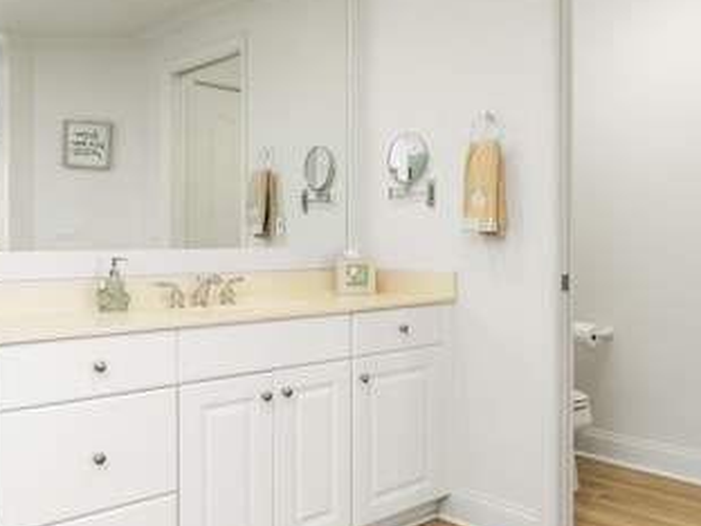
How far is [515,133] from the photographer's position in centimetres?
265

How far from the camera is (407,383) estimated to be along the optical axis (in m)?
2.74

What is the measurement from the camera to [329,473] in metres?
2.49

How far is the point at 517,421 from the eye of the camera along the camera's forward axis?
266 cm

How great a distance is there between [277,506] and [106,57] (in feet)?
5.21

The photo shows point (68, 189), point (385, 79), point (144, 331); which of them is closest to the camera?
point (144, 331)

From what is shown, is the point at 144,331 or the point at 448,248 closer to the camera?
the point at 144,331

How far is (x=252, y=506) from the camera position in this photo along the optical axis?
2282mm

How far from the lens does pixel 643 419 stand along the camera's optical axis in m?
3.46

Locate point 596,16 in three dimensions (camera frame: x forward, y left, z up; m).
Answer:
(3.61, -1.22, 1.22)

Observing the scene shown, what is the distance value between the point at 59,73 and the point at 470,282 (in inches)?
62.9

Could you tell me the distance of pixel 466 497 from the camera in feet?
9.33

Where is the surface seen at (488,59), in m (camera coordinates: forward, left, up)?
(2.73, -0.51, 0.75)

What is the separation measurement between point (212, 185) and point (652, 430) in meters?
2.29

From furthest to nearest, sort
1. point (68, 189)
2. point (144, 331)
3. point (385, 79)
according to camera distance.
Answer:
point (385, 79) > point (68, 189) > point (144, 331)

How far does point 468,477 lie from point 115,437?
1394 mm

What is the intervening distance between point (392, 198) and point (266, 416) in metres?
1.15

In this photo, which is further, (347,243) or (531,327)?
(347,243)

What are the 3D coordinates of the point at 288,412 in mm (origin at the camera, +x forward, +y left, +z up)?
(2380, 190, -469)

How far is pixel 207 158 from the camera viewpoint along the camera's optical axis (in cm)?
284

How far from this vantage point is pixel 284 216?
3.03 metres

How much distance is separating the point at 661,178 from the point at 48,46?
261 centimetres
